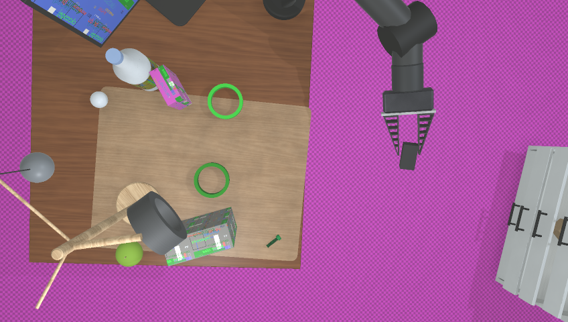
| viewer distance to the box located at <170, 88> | 97.1 centimetres |
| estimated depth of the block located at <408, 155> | 101.2 centimetres |
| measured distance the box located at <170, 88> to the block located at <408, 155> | 58.4 centimetres |
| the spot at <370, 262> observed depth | 193.8 centimetres |
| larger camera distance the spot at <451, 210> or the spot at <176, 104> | The spot at <451, 210> |
